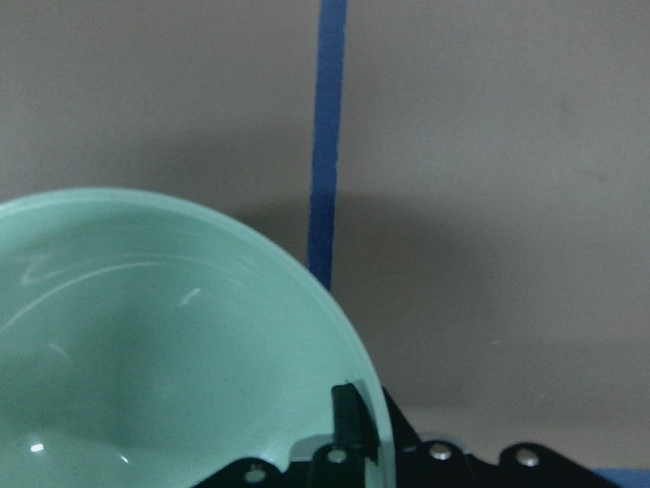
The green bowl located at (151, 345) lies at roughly 17 centimeters from the camera.
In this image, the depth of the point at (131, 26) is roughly 18 centimeters.
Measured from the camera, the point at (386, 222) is 19 centimeters away.
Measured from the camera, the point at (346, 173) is 18 centimeters away.
